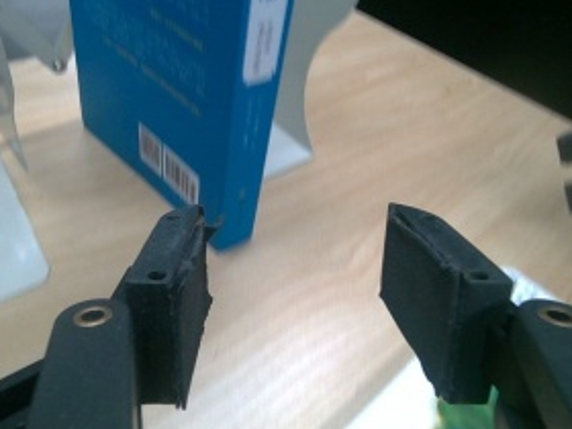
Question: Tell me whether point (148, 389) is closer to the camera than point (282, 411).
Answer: yes

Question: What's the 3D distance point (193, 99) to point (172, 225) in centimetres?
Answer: 15 centimetres

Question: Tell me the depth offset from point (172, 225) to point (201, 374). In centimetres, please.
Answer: 14 centimetres

